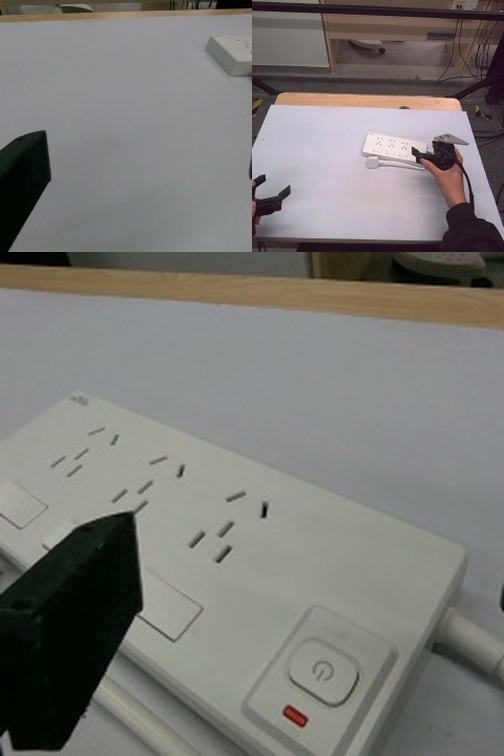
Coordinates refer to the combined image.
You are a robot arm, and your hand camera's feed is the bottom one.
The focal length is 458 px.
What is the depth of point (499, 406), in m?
0.23
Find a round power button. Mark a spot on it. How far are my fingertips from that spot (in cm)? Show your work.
Where the fingertips would meet: at (316, 530), depth ≈ 11.2 cm
Round power button: at (318, 669), depth ≈ 12.5 cm
Forward = object depth - fingertip depth = 12.5 - 11.2 = 1.3 cm
Right of the fingertips ≈ 0.1 cm
Down from the fingertips ≈ 3.9 cm
Total distance = sqrt(forward^2 + right^2 + down^2) = sqrt(1.3^2 + 0.1^2 + 3.9^2) = 4.1 cm
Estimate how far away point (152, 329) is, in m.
0.33
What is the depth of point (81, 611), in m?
0.07
